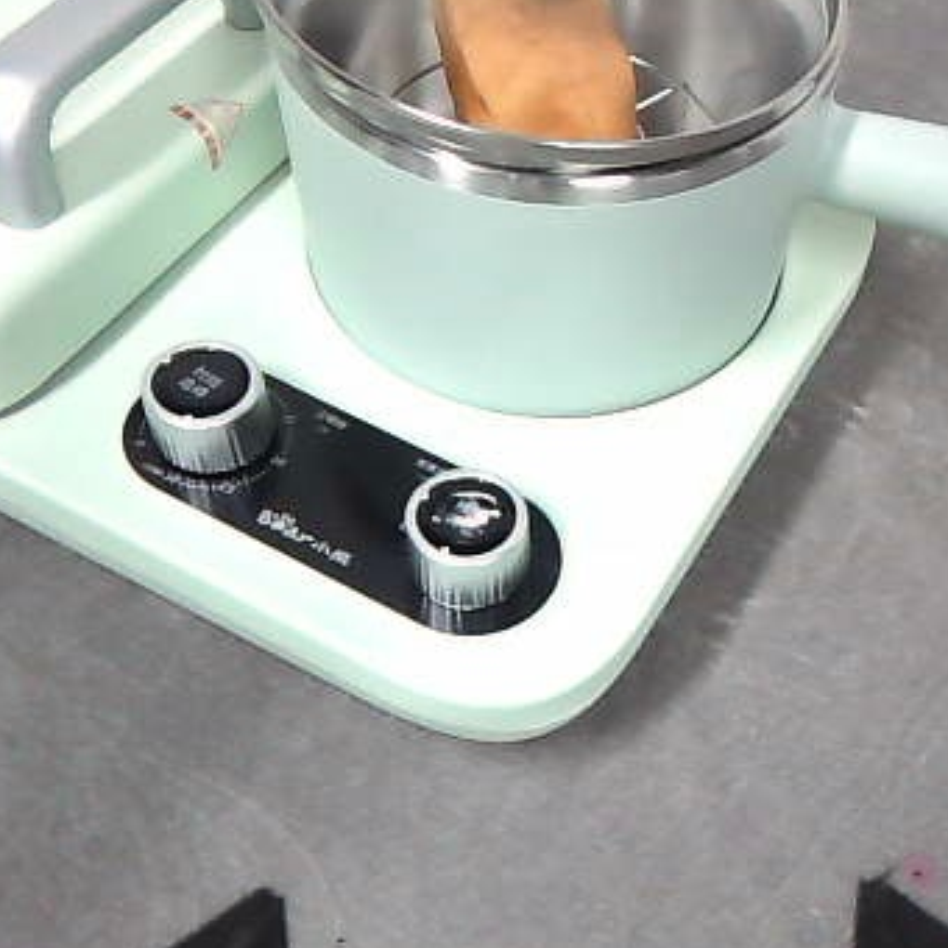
Horizontally in the image, which side of the pot at pixel (525, 274) is the gripper on?
right
Say the robot moves its gripper 18 cm forward in the direction it's pointing. Would the fingertips end up past where they'd be level with the pot at pixel (525, 274)?
no
